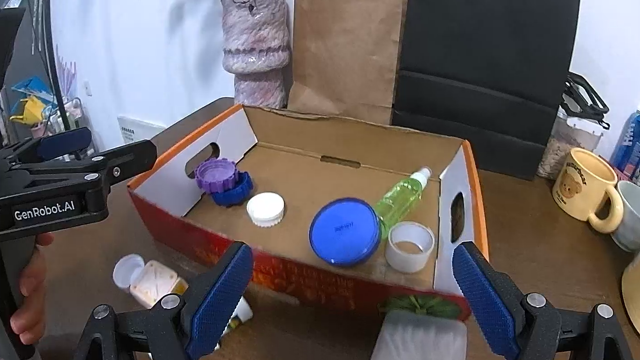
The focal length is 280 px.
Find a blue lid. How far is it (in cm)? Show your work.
Location: (346, 227)
Edges: (312, 248), (376, 216)
Size in pixels = sqrt((376 - 312)**2 + (248 - 216)**2) = 72 px
Actual size ~ 6.6 cm
Distance from the camera = focal length * actual size / size in pixels = 280 * 6.6 / 72 = 25.7 cm
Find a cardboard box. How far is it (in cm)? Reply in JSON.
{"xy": [316, 160], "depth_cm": 39.2}
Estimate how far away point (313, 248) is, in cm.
24.4
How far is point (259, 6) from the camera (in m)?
0.389
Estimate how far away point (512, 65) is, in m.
0.321
